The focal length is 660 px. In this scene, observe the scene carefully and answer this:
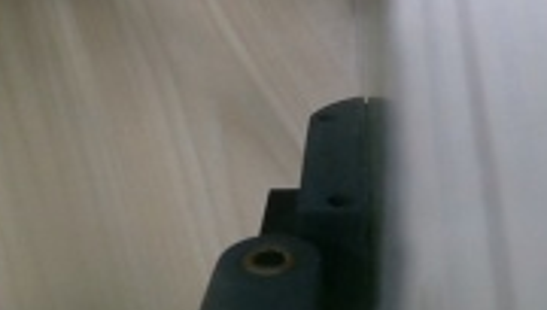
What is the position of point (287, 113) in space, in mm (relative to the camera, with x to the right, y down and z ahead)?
(5, -12, 190)

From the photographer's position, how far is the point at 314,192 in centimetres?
8.6

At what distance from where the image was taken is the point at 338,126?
0.103 m

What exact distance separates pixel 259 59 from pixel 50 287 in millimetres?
86

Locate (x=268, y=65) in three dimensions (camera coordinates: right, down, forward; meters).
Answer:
(-0.001, -0.027, 0.202)

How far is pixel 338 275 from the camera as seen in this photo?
7.9 cm

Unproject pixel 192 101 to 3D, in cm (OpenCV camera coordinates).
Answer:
(-2.3, -1.6, 19.9)

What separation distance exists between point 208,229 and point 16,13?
0.397 feet

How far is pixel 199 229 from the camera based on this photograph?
0.174m

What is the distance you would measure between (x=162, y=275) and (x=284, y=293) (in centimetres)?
10.6

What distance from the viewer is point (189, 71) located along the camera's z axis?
20.7cm

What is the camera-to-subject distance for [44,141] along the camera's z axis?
20.3 centimetres

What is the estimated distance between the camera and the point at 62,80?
8.51 inches

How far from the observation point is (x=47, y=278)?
17.6 centimetres

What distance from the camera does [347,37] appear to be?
0.203 meters

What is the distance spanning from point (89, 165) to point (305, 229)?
0.408ft

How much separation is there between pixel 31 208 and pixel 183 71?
0.190 feet
